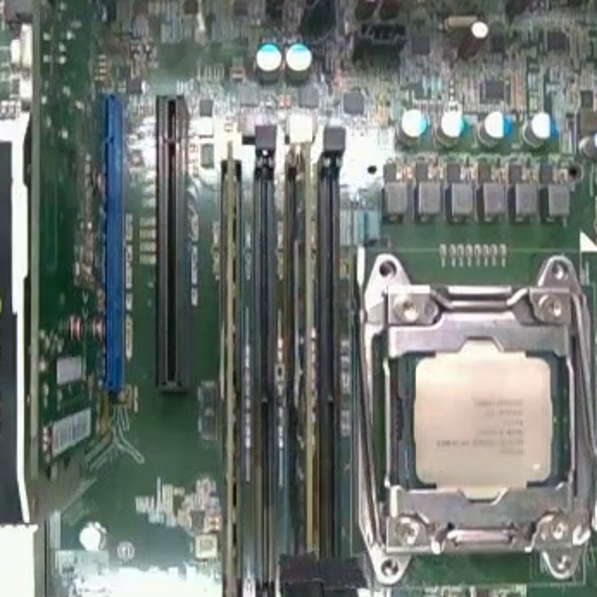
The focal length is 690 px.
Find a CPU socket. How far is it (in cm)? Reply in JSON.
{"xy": [480, 413], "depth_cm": 21.1}
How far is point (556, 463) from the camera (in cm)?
21.5
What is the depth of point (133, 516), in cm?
21.3
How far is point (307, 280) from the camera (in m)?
0.22
